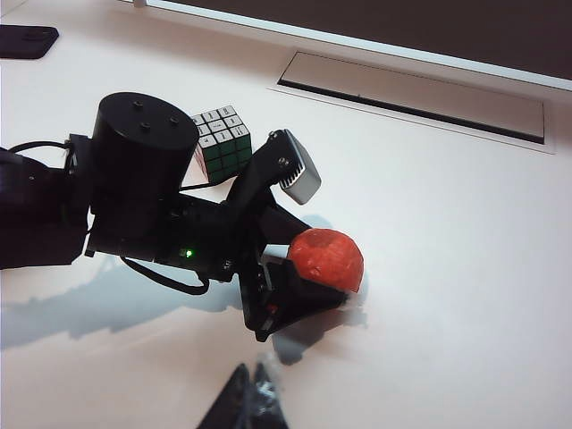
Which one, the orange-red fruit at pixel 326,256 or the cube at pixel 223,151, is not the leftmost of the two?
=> the orange-red fruit
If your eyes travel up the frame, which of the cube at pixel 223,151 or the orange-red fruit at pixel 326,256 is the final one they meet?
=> the cube
